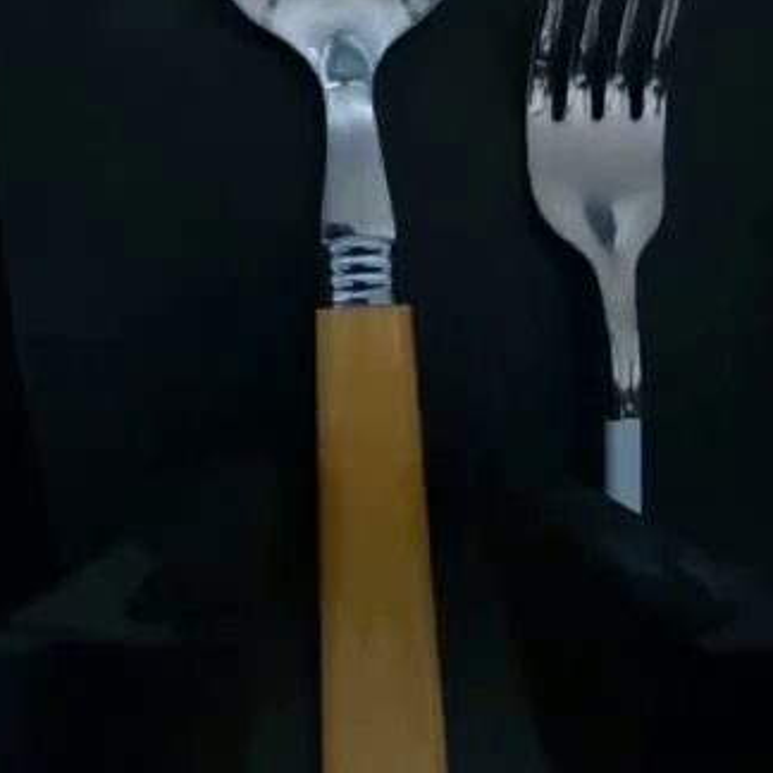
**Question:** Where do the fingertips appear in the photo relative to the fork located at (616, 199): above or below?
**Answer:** The fingertips appear below the fork located at (616, 199) in the photo.

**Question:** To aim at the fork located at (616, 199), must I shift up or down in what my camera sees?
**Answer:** Go up.

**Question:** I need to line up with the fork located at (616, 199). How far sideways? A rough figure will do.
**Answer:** About 3 centimetres to the right.

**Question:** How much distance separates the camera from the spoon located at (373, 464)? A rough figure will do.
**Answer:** Somewhere near 10 centimetres.

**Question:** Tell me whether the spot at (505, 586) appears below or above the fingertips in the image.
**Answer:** The spot at (505, 586) appears below the fingertips in the image.

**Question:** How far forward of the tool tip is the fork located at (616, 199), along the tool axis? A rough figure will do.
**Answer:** Looks like 2 centimetres.

